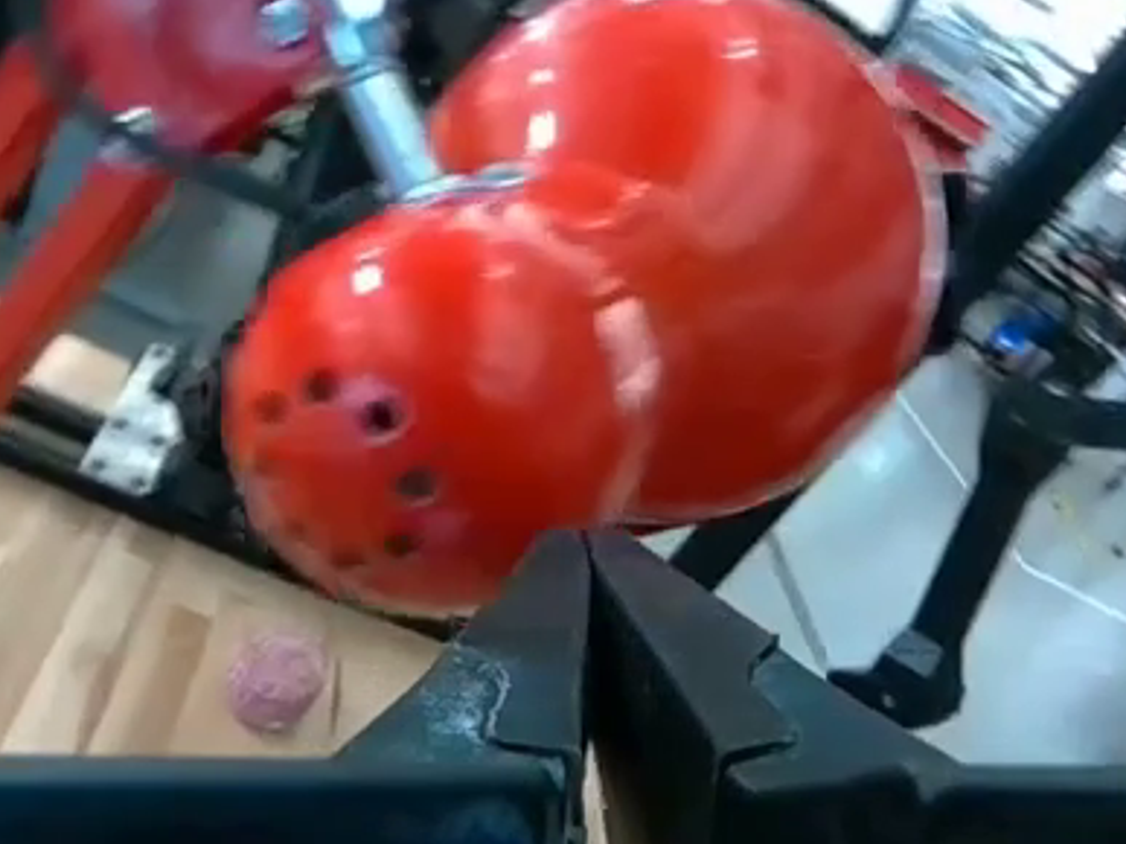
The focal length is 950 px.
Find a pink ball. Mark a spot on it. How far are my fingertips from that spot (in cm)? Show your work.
Where the fingertips would meet: pixel (593, 574), depth: about 11.0 cm
Pink ball: pixel (269, 679), depth: about 59.3 cm
Ahead = object depth - fingertip depth = 59.3 - 11.0 = 48.3 cm
Right of the fingertips: about -16.0 cm
Down from the fingertips: about 15.1 cm
Straight-line distance = sqrt(ahead^2 + right^2 + down^2) = sqrt(48.3^2 + (-16.0)^2 + 15.1^2) = 53.1 cm
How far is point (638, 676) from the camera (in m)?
0.078
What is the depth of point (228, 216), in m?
3.002
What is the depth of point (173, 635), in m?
0.626
